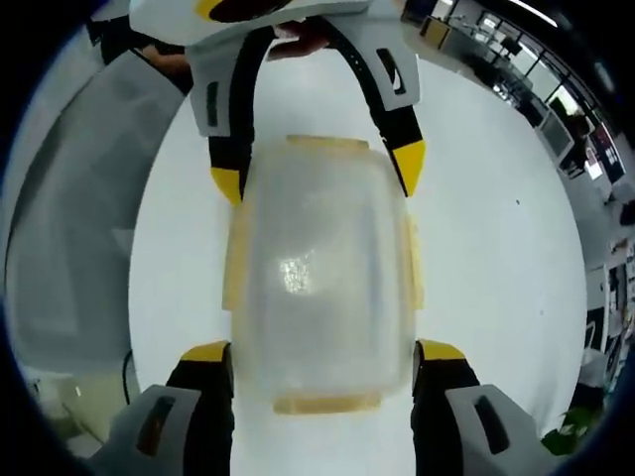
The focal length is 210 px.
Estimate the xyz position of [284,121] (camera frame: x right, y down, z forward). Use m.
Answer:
(-0.045, -0.155, 0.235)

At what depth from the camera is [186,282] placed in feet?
0.559

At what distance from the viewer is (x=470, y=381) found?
54 millimetres

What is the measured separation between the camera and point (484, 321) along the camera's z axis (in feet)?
0.612

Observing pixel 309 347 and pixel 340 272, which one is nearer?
pixel 309 347

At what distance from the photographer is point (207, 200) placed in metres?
0.195

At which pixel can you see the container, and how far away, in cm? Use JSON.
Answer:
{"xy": [319, 278], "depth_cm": 14.9}

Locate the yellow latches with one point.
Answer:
(235, 258)

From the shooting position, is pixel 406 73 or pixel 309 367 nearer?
pixel 406 73

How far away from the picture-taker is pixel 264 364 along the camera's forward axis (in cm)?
12.5

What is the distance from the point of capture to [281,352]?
129 mm

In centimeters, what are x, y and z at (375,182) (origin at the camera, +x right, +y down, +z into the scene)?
(5.0, -5.3, 17.7)

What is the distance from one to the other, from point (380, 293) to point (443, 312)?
3.96 inches

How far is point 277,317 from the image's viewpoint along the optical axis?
0.138m

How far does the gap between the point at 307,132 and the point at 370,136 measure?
8.1 cm

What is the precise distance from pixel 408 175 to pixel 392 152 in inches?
0.81

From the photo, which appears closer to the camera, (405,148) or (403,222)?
(405,148)

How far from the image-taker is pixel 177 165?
8.08 inches

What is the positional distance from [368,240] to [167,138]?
0.303 m
